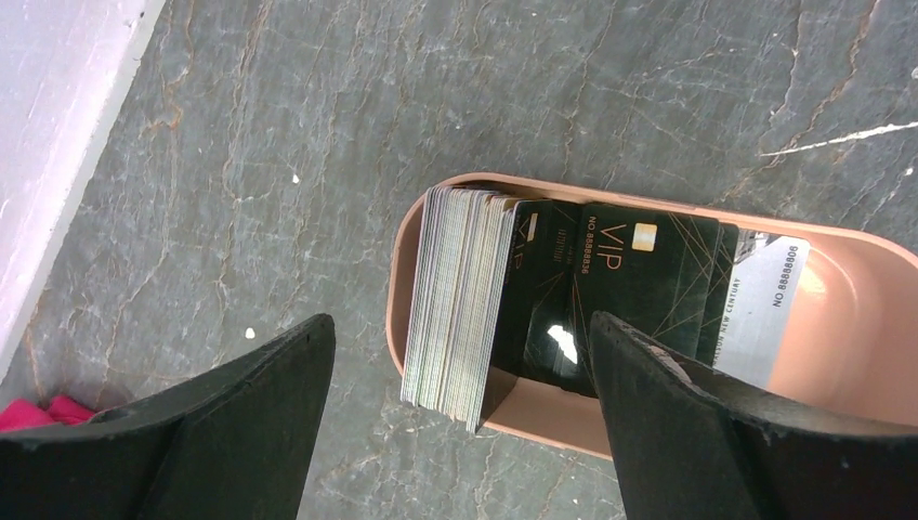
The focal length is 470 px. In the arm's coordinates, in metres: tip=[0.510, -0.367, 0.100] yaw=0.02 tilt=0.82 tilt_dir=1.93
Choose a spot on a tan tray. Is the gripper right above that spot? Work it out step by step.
Tan tray: pixel (846, 365)
Spot straight below the gripper: (478, 308)
Error right in the image ~ 0.131 m
Error up in the image ~ -0.027 m
Image right, in the arm's axes = (cos(yaw), sin(yaw)) = (cos(0.02), sin(0.02)) = (1.000, 0.020)
Image up, in the arm's axes = (-sin(yaw), cos(yaw)) = (-0.020, 1.000)
Move = error right * image right + error up * image up = 0.131 * (1.000, 0.020) + (-0.027) * (-0.020, 1.000) = (0.132, -0.024) m
Target = tip + move = (0.510, -0.367) + (0.132, -0.024) = (0.642, -0.391) m
Length of the move = sqrt(0.132**2 + (-0.024)**2) = 0.134 m
Lined up (within 0.02 m)? 0.134 >= 0.02, so no
